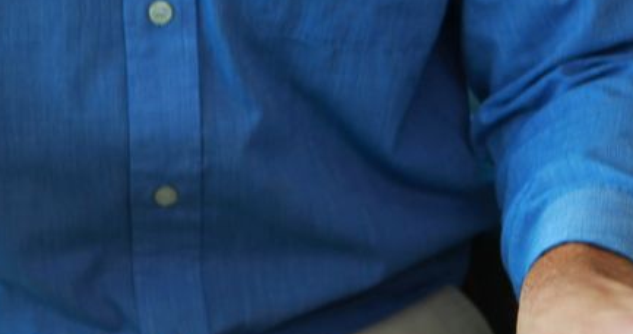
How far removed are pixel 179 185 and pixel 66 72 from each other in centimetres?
11

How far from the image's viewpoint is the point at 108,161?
3.82ft

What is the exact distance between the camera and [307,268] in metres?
1.22

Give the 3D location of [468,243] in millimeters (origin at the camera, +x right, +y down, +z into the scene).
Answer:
(113, 57, 1299)

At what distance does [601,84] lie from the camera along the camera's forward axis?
3.68ft

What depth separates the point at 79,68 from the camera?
3.73ft

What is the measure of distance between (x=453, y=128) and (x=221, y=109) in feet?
0.65

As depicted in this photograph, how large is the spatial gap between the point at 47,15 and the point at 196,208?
6.6 inches

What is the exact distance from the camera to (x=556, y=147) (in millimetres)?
1094

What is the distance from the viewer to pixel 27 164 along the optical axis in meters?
1.16

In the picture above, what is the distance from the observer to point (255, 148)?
1.18 metres

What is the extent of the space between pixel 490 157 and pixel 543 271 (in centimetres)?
28

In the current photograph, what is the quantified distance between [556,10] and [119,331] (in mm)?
372

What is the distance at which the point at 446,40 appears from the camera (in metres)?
1.27

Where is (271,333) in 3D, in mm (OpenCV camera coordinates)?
(-32, 117, 1229)

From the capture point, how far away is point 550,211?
3.35 feet

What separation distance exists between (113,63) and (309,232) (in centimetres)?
19

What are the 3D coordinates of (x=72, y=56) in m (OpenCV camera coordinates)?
(-0.16, -0.07, 1.14)
